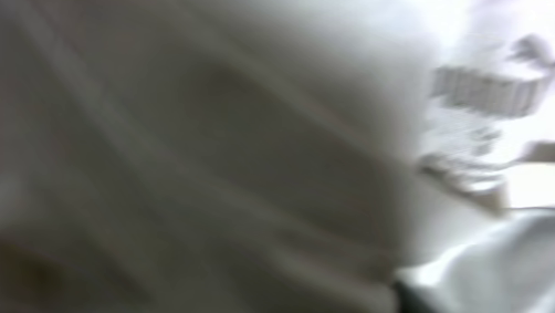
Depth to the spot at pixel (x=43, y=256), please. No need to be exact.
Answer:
9 cm
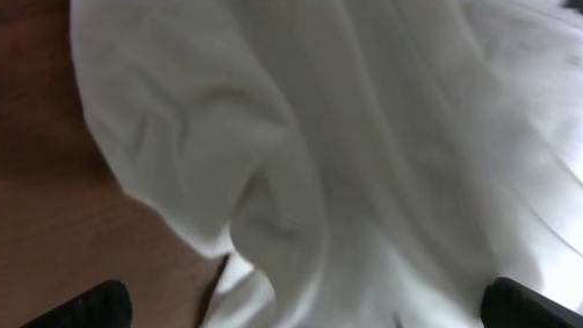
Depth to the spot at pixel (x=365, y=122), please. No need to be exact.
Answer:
13 cm
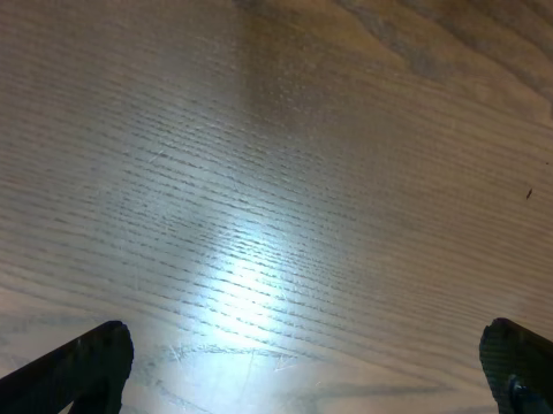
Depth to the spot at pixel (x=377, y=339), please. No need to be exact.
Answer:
24 cm
